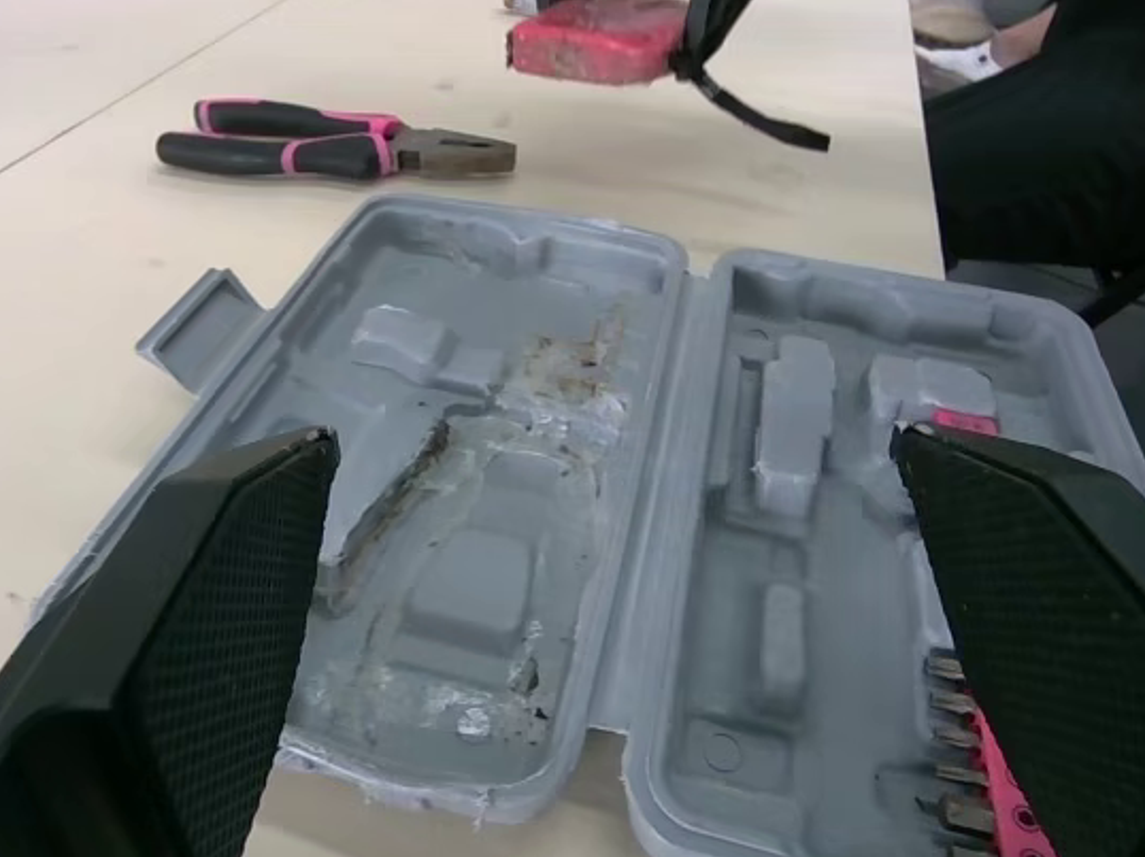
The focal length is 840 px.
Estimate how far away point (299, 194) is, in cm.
35.8
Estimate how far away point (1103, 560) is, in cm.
6.6
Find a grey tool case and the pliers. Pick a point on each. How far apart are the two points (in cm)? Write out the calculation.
Grey tool case: pixel (620, 509), depth ≈ 20.7 cm
Pliers: pixel (250, 137), depth ≈ 39.8 cm
Gap in the image plane ≈ 21.6 cm
Depth gap = 39.8 − 20.7 = 19.1 cm
Total distance = √(gap in the image plane² + depth gap²) = √(21.6² + 19.1²) = 28.8 cm
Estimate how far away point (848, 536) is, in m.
0.211
